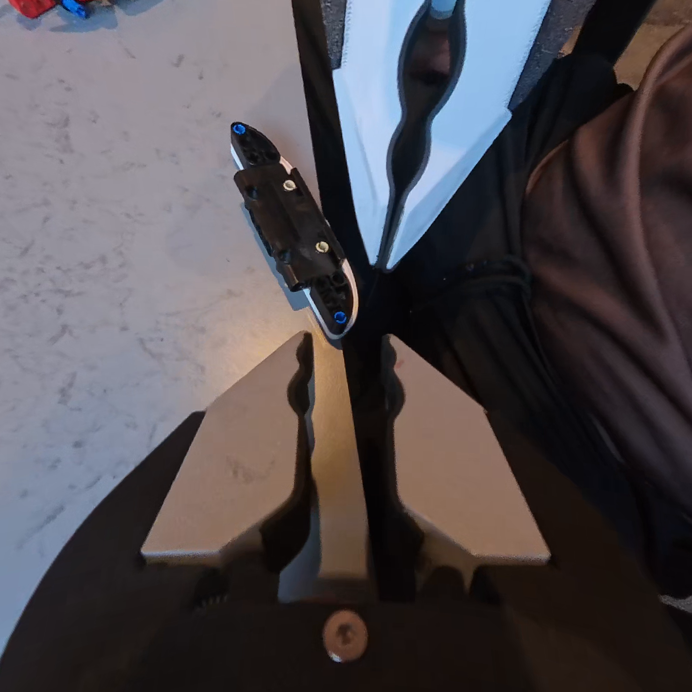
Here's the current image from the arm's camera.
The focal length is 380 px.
Q: What is the distance between the camera and the spot at pixel (303,150)?
A: 190mm
Q: From where this photo was taken, how far away is the spot at pixel (370,276)?
A: 175mm
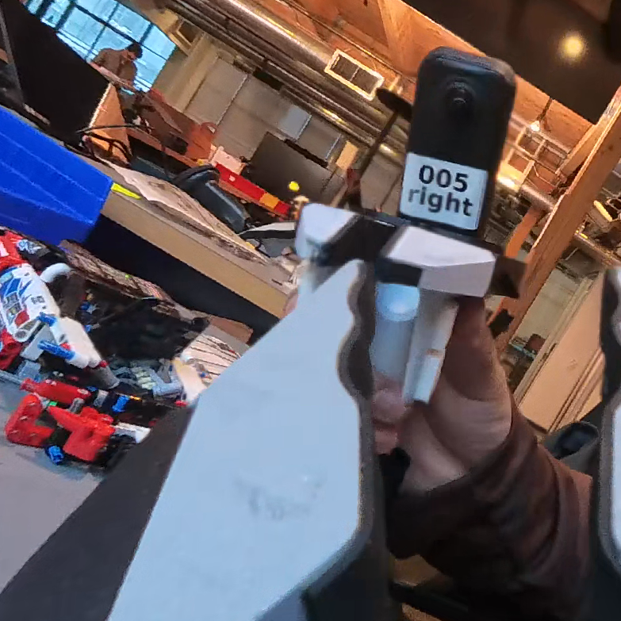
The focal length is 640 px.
Q: What is the distance between the camera and the spot at pixel (305,251)?
A: 176mm
Q: From where this photo was taken, how far away is the spot at pixel (385,314)?
A: 240mm
